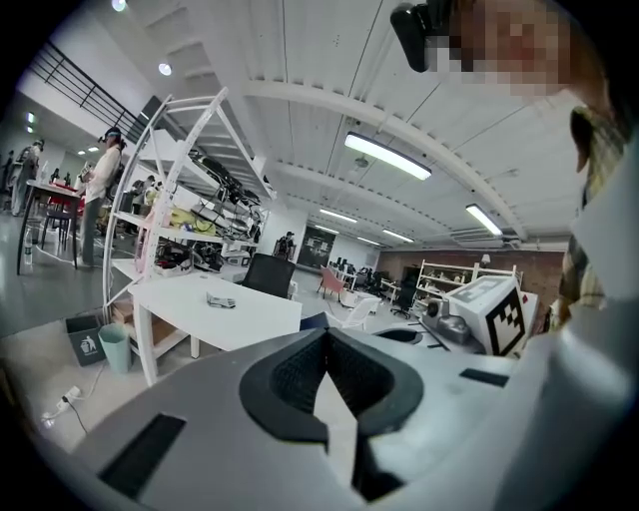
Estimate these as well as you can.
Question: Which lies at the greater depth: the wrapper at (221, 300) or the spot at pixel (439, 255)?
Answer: the spot at pixel (439, 255)

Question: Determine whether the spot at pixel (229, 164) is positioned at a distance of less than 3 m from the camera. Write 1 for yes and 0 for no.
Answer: 1

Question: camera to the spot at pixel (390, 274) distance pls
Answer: 5.14 m

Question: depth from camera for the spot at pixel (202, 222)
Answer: 1.09 m

